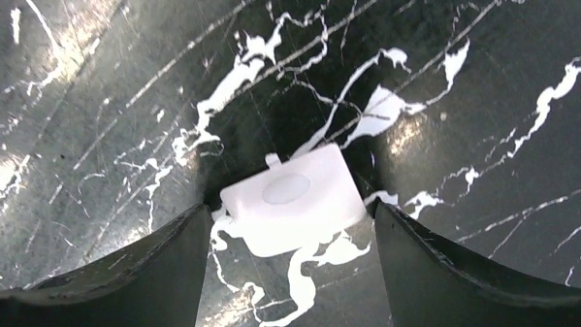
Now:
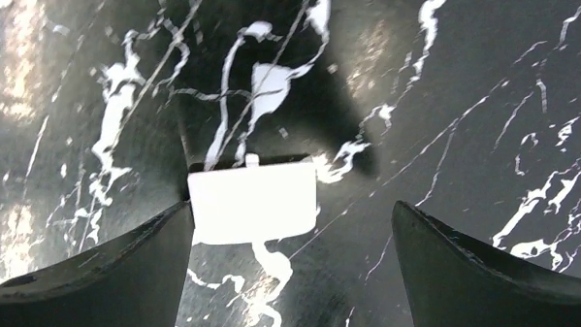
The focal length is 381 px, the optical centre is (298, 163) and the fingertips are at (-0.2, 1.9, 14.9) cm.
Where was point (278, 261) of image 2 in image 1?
[306, 287]
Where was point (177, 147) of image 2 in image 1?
[271, 135]
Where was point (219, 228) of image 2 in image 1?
[269, 231]
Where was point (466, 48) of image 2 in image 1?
[566, 144]
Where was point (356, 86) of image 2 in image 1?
[455, 141]
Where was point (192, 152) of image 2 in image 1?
[282, 145]
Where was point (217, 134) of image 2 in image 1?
[314, 136]
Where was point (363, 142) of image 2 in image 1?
[438, 197]
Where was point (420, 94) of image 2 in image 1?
[508, 171]
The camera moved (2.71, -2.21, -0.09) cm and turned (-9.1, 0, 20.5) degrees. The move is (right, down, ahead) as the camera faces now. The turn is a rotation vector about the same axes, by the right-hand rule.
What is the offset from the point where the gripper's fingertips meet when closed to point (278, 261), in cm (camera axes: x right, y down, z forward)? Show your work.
Match in image 1: (306, 287)
Lens distortion: small
Corrected for the turn = (306, 287) rotated by (9.1, 0, -20.5) degrees = (337, 214)
Shift in x = 337 - 278 = 59 px
Pixels from centre = 337 - 298 = 39 px
Depth = (focal length * move right - pixels from centre * move ahead) / shift = (381 * 2.71 - 39 * (-0.09)) / 59 = (1032.51 - (-3.51)) / 59 = 1036.02 / 59 = 17.6 cm
Right of the camera = (x - centre x) * depth / focal length = (278 - 298) * 17.6 / 381 = -0.9 cm
Down from the camera = (y - centre y) * depth / focal length = (261 - 163) * 17.6 / 381 = 4.5 cm
Offset = (right, down, depth) - fingertips = (-0.9, 4.5, 17.6) - (-0.2, 1.9, 14.9) = (-0.7, 2.6, 2.7) cm
Is that point where the fingertips would close? no
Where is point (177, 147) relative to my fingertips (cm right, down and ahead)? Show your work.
Match in image 1: (271, 135)
Lens distortion: small
Corrected for the turn = (271, 135) rotated by (9.1, 0, -20.5) degrees = (251, 86)
Shift in x = 251 - 177 = 74 px
Pixels from centre = 251 - 298 = -47 px
Depth = (focal length * move right - pixels from centre * move ahead) / shift = (381 * 2.71 - (-47) * (-0.09)) / 74 = (1032.51 - 4.23) / 74 = 1028.28 / 74 = 13.9 cm
Right of the camera = (x - centre x) * depth / focal length = (177 - 298) * 13.9 / 381 = -4.4 cm
Down from the camera = (y - centre y) * depth / focal length = (147 - 163) * 13.9 / 381 = -0.6 cm
Offset = (right, down, depth) - fingertips = (-4.4, -0.6, 13.9) - (-0.2, 1.9, 14.9) = (-4.2, -2.5, -1.0) cm
Is that point where the fingertips would close? no
